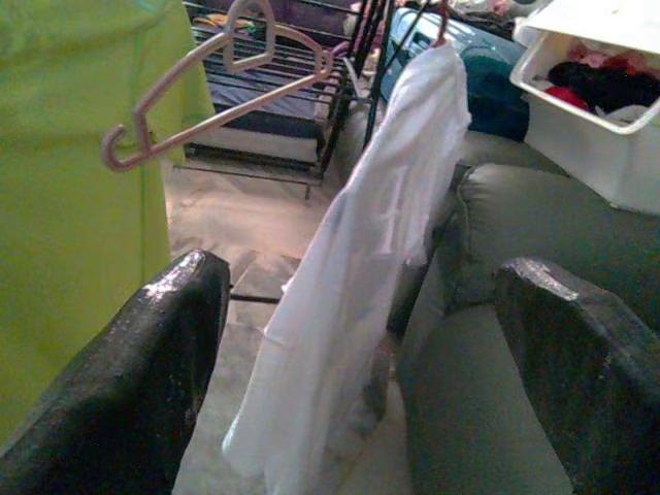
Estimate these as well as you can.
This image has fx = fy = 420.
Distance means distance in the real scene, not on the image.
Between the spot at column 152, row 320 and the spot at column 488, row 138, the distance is 913 millimeters.
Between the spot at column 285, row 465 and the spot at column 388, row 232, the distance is 315 millimeters.
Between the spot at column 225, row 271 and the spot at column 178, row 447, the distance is 37 millimeters.
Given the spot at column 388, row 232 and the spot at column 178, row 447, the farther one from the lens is the spot at column 388, row 232.
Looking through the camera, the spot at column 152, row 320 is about 67 millimeters away.
